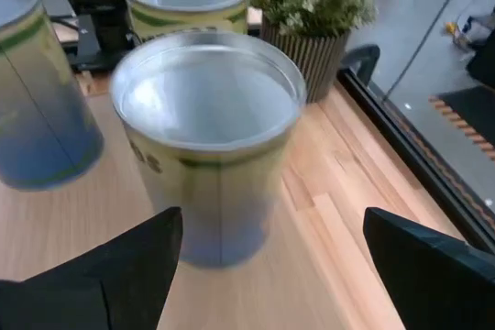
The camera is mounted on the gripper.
Going by the picture from the wrist, should the gripper shift up or shift down to point at the olive-labelled can at x=28, y=128?
=> up
Going by the picture from the wrist, should the gripper shift up or shift down to point at the potted plant?
=> up
Do I correct left or right to get aligned with the olive-labelled can at x=28, y=128?
=> left
do i go right to grab the potted plant? Return a boolean.
=> true
Going 80cm along the direction the fingers point: short of the potted plant still? Return a boolean.
=> false
